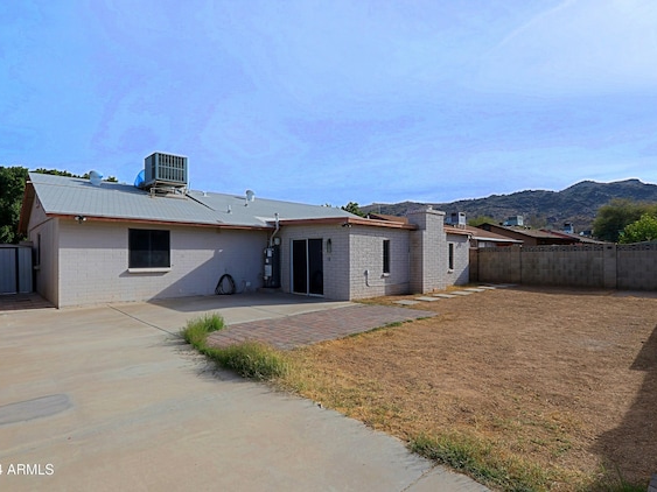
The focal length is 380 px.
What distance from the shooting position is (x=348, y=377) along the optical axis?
4.65 metres

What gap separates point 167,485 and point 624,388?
4.77 m

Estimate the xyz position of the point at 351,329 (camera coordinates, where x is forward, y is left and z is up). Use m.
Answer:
(7.46, -0.47, -1.66)

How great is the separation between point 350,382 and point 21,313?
970 centimetres

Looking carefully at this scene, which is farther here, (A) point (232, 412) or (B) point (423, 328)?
(B) point (423, 328)

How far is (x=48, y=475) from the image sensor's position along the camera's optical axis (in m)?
2.66

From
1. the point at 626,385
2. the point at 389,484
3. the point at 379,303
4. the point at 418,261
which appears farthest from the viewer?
the point at 418,261

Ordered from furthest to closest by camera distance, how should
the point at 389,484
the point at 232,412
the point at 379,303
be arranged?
the point at 379,303
the point at 232,412
the point at 389,484

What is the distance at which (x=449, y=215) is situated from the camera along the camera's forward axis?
27.4 meters

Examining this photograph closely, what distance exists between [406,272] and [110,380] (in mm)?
10712

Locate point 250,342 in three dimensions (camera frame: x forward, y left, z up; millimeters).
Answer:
(5754, 1174, -1457)

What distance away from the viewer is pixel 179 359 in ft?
17.8

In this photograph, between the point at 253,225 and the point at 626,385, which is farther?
the point at 253,225

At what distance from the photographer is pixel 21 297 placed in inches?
517

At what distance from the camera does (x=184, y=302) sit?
11442 mm

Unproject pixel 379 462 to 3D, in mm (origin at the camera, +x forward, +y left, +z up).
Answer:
(2703, -372, -1560)

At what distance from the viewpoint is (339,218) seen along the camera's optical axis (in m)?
11.8

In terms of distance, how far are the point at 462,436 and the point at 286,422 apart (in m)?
1.50

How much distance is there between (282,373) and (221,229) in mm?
9711

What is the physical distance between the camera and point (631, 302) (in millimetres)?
10948

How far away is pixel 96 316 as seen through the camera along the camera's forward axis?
925cm

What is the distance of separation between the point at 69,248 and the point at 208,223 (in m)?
3.83

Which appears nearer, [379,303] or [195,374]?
[195,374]
